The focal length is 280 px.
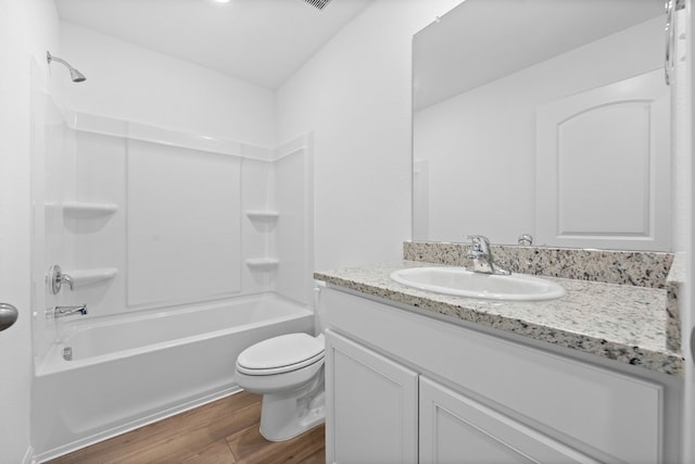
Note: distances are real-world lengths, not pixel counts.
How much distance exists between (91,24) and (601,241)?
307 centimetres

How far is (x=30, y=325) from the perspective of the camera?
1.29 meters

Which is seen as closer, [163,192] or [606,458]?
[606,458]

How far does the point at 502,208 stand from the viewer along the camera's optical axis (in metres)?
1.17

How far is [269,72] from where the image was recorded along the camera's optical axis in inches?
98.2

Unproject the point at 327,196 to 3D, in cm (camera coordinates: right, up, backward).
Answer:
(-15, 27, -211)

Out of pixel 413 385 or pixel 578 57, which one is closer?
pixel 413 385

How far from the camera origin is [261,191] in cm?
275

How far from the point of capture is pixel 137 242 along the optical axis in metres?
2.12

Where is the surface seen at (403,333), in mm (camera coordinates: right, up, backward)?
(159, -288, -810)

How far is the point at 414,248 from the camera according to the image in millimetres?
1465

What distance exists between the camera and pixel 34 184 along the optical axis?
129cm

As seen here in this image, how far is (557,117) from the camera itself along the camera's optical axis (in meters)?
1.01

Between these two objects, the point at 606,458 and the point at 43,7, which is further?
the point at 43,7

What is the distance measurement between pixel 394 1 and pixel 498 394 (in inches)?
74.2

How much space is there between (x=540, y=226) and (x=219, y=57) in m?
2.53

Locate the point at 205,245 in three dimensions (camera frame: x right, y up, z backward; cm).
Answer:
(-121, -11, -242)

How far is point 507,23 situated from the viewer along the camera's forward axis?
117 centimetres

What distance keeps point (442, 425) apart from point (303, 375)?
36.6 inches

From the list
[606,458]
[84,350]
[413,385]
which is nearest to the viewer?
[606,458]

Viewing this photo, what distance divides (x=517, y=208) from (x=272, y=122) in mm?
2419

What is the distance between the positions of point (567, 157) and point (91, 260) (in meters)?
2.76

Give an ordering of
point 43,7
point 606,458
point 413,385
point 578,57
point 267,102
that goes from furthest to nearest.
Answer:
point 267,102 → point 43,7 → point 578,57 → point 413,385 → point 606,458
